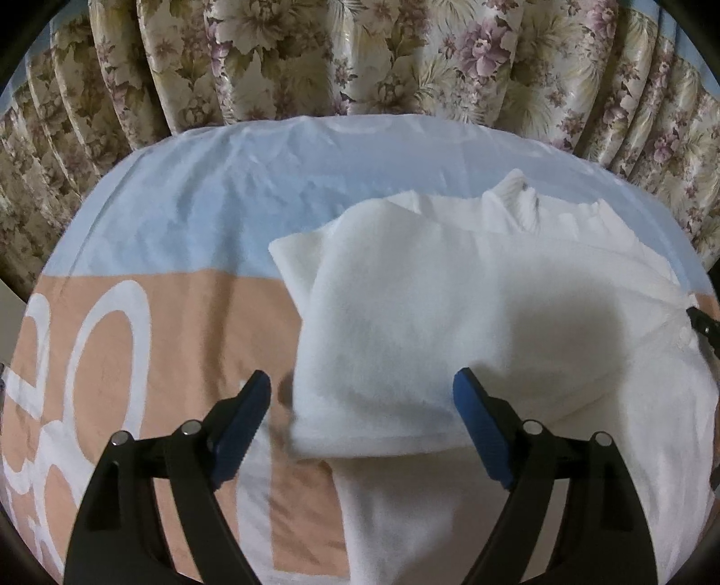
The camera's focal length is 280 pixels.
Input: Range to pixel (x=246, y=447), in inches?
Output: ~3.1 inches
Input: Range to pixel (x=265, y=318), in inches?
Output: ~5.5 inches
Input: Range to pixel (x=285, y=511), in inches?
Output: ~3.5 inches
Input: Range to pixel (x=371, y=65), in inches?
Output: ~14.0 inches
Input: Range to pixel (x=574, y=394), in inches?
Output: ~4.4 inches
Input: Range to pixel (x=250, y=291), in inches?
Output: ~5.9 inches
